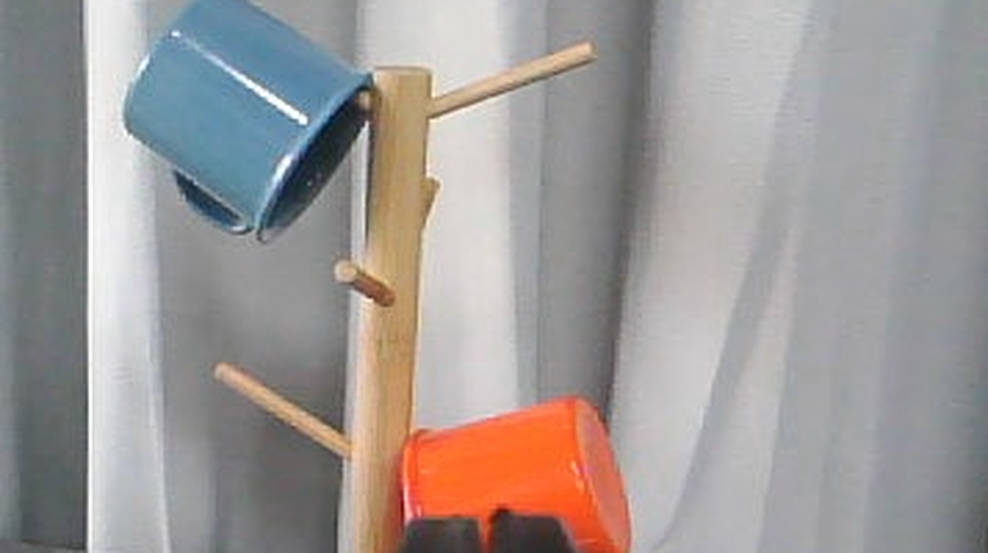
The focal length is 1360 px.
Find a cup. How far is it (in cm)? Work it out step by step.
Location: (239, 98)
Edges: (146, 57), (330, 175)
Apparent size = sqrt((330 - 146)**2 + (175 - 57)**2) = 219 px
Actual size ~ 7.9 cm
Depth = focal length * actual size / apparent size = 1360 * 7.9 / 219 = 49.1 cm
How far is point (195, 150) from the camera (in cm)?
49.0
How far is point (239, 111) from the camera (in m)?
0.479
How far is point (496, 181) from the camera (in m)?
0.612
